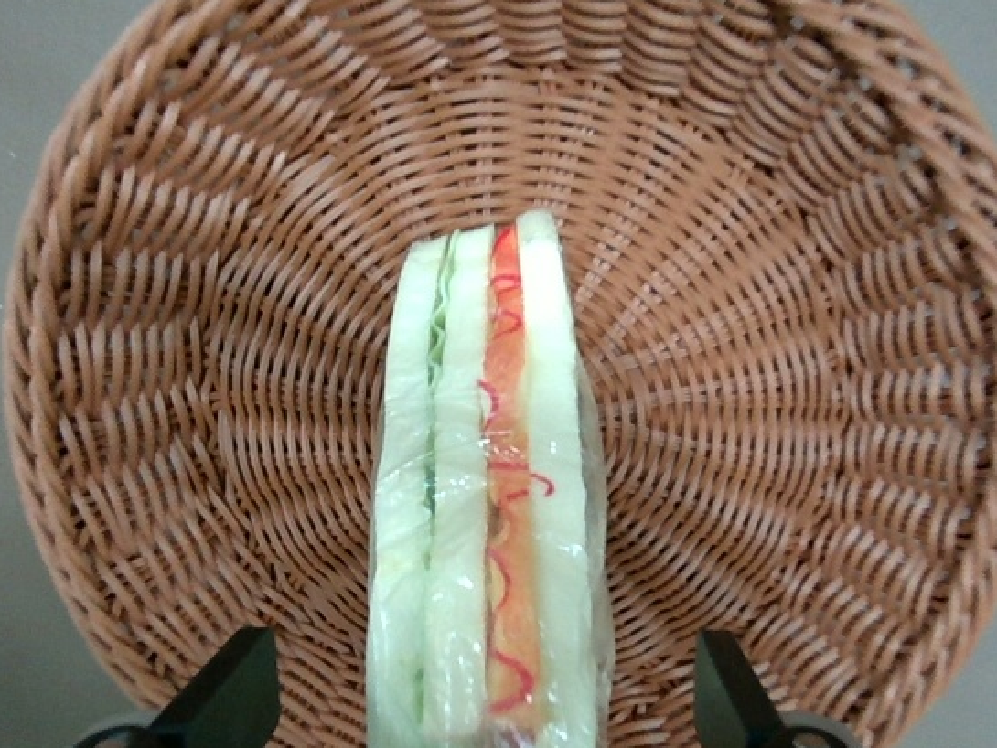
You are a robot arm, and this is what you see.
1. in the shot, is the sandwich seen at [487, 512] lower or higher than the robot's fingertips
higher
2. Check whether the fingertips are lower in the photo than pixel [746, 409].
yes
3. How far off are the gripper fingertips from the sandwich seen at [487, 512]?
32 mm
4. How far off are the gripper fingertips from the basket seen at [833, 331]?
148 mm
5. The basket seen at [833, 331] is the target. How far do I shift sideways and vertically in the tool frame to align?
right: 106 mm, up: 67 mm
